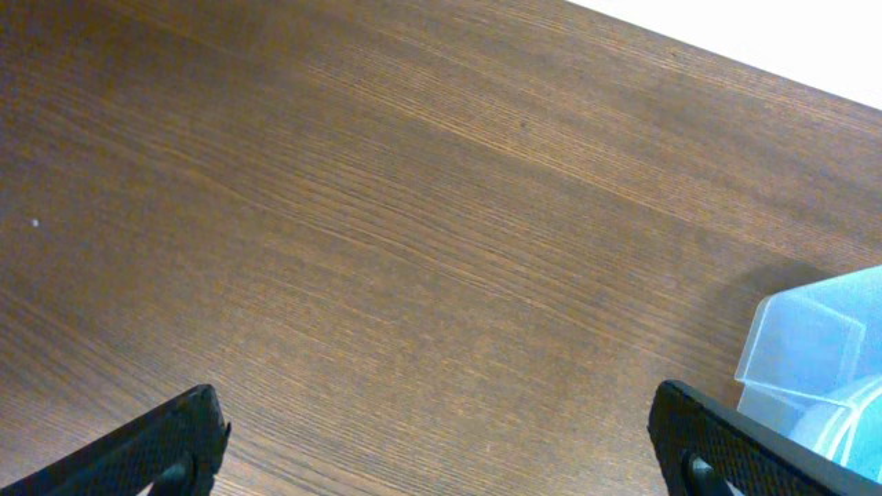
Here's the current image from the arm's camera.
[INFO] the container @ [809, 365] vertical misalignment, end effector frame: 0.134 metres down.
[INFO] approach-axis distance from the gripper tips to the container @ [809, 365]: 0.169 metres.
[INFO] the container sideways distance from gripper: 0.253 metres right.
